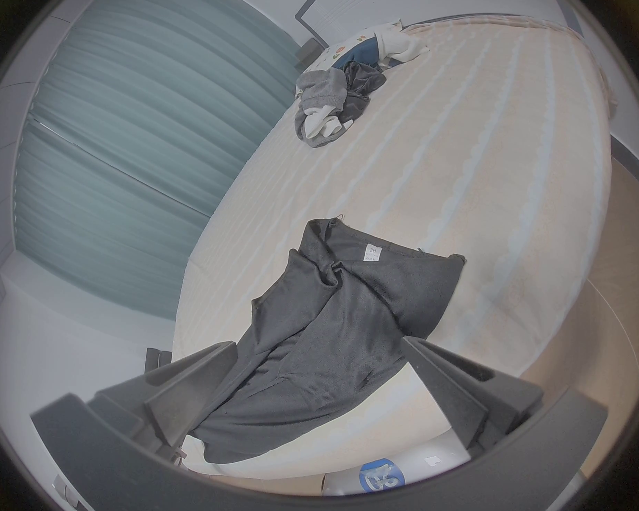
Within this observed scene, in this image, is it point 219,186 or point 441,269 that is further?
point 219,186

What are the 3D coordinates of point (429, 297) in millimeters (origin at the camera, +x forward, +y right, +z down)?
(143, 98, 37)

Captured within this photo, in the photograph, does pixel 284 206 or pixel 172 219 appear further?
pixel 172 219

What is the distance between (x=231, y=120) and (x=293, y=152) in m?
1.150

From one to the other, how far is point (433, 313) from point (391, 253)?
2.98 inches

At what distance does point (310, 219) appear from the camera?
0.316 metres

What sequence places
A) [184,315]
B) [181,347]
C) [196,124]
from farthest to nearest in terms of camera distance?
[196,124]
[184,315]
[181,347]

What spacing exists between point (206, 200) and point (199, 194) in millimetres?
81

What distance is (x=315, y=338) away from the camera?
197 millimetres

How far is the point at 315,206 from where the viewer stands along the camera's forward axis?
323 millimetres

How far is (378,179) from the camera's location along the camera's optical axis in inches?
9.62

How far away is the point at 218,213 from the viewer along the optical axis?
3.440 ft

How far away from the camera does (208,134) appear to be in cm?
111.4

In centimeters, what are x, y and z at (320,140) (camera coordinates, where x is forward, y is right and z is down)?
(38.6, 0.3, -27.3)

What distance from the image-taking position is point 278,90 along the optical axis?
1.128m

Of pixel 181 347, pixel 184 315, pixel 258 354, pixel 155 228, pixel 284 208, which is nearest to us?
pixel 258 354

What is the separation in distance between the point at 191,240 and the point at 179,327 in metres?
1.090

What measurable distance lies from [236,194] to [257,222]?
52.7 cm

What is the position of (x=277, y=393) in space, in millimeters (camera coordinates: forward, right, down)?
(200, -54, 183)

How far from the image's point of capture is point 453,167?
0.170 metres

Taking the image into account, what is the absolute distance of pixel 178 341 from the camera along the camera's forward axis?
693 mm

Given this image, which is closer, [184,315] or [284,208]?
[284,208]

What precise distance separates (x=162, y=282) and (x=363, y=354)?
7.730 feet
